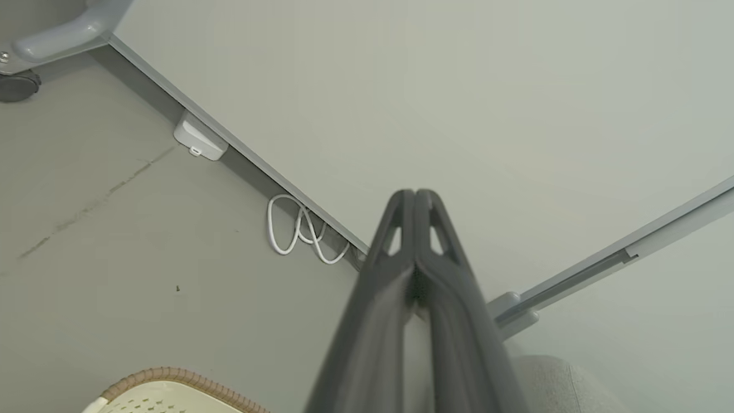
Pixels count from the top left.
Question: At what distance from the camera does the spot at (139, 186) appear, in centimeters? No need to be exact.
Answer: about 71 cm

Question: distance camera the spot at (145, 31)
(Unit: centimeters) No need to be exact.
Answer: about 72 cm

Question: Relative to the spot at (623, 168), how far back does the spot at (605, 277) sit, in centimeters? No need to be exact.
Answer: about 15 cm

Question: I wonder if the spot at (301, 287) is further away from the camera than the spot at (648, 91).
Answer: yes

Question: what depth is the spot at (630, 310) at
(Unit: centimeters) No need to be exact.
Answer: about 91 cm

